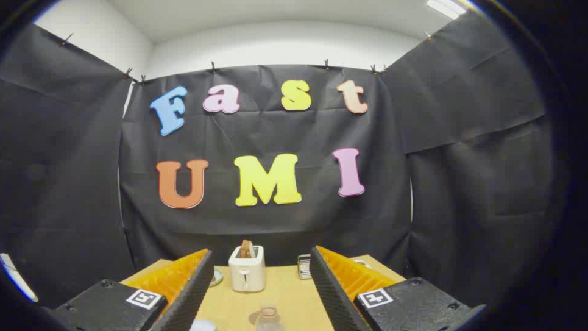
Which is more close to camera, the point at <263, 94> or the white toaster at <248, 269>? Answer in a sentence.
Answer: The closer one is the white toaster at <248, 269>.
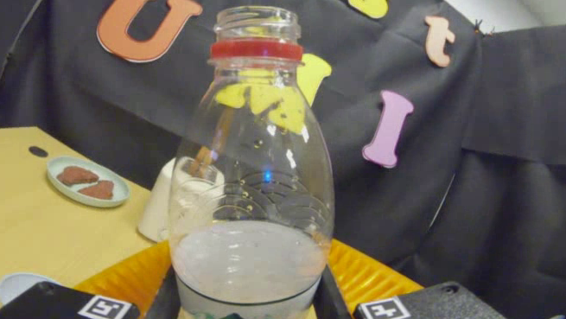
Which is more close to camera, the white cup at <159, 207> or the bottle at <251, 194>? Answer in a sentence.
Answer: The closer one is the bottle.
